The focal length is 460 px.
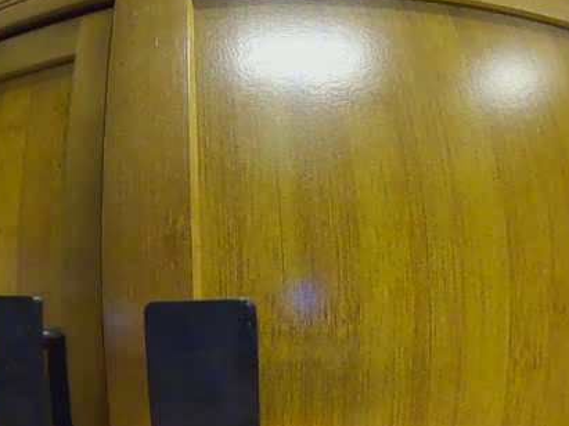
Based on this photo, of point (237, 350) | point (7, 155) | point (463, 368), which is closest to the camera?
point (237, 350)

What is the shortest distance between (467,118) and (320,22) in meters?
0.080

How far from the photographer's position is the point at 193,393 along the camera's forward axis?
10.1 centimetres

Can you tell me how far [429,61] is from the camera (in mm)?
183

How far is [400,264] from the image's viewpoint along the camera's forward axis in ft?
0.534

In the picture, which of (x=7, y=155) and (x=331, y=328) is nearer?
(x=331, y=328)

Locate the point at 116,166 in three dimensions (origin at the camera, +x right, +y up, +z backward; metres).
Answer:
(-0.067, 0.023, -0.171)

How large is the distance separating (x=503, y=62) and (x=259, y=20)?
11.6 centimetres

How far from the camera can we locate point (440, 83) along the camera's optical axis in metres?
0.180

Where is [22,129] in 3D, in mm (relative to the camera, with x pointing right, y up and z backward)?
(-139, 57, -208)

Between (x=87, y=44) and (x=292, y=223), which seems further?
(x=87, y=44)

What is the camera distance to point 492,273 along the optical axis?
0.162 meters

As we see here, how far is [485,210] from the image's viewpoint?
167mm

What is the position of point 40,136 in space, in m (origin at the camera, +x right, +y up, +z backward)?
(-0.125, 0.050, -0.206)

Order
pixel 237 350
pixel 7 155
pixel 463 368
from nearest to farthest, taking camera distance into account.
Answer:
pixel 237 350 < pixel 463 368 < pixel 7 155

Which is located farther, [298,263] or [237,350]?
[298,263]

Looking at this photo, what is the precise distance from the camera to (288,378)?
15.4 cm

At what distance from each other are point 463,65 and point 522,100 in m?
0.032

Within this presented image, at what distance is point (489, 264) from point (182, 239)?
0.121 metres

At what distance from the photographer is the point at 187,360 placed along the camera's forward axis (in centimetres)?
10.4

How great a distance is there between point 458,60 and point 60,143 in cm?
19.9

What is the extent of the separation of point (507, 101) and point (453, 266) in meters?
0.090

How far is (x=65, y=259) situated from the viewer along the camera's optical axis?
18.9 centimetres
